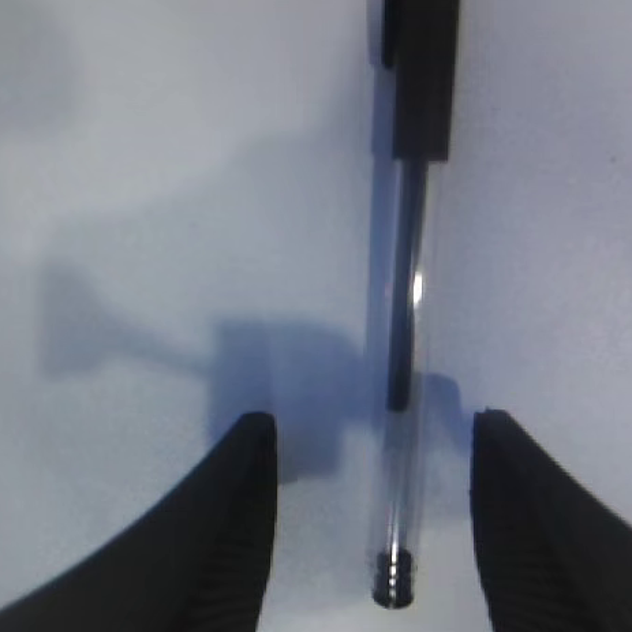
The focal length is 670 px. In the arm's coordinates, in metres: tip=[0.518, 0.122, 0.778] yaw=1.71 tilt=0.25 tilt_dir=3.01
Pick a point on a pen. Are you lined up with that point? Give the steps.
Pen: at (422, 4)
Spot straight below the gripper: (372, 440)
Offset right in the image ≈ 0.007 m
Offset up in the image ≈ 0.080 m
Image right, in the arm's axes = (cos(yaw), sin(yaw)) = (cos(1.71), sin(1.71)) = (-0.139, 0.990)
Image up, in the arm's axes = (-sin(yaw), cos(yaw)) = (-0.990, -0.139)
Move = offset right × image right + offset up × image up = 0.007 × (-0.139, 0.990) + 0.080 × (-0.990, -0.139) = (-0.080, -0.004) m
New position = tip + move = (0.518, 0.122) + (-0.080, -0.004) = (0.438, 0.118) m
Length of the move = √((-0.080)² + (-0.004)²) = 0.080 m
Lined up (within 0.02 m)? 0.080 ≥ 0.02, so no
